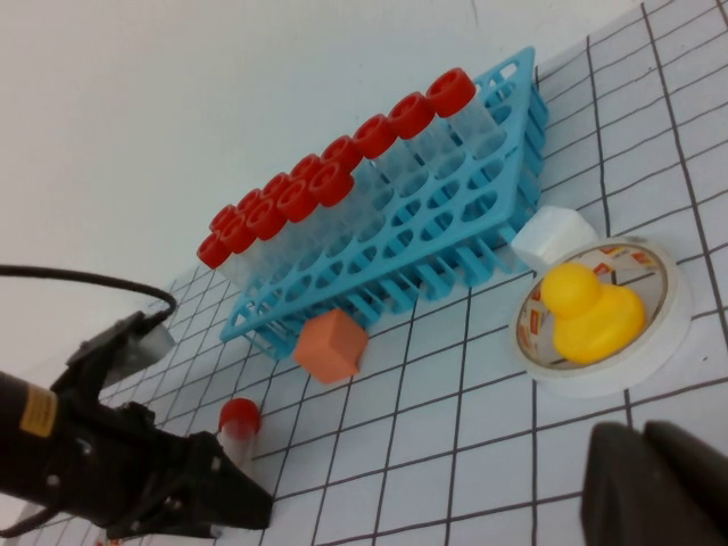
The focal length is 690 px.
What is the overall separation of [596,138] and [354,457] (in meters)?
0.254

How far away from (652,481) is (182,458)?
1.069 ft

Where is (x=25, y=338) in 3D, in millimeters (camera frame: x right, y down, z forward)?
(-551, 95, 1161)

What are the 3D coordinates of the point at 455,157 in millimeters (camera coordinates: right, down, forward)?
(64, -79, 436)

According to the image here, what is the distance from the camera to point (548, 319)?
1.167ft

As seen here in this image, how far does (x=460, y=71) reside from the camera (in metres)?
0.406

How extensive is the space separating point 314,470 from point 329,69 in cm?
37.1

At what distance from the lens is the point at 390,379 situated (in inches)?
16.48

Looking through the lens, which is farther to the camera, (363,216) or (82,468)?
(363,216)

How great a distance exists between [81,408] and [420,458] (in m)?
0.175

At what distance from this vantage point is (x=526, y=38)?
55.9cm

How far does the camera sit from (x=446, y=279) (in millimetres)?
438

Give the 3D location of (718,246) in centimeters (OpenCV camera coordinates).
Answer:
(17.1, -1.7, 32.7)

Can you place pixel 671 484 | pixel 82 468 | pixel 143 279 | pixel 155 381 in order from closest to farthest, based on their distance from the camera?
pixel 671 484
pixel 82 468
pixel 155 381
pixel 143 279

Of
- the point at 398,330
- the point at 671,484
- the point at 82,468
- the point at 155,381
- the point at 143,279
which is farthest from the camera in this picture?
the point at 143,279

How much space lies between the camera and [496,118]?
46.7cm

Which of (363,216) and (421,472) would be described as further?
(363,216)

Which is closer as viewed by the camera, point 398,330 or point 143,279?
point 398,330

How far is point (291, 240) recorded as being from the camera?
47.9cm

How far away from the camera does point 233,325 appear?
528mm

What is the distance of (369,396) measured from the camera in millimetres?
422

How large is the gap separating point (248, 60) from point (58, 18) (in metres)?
0.185

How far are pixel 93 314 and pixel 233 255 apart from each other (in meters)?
0.652
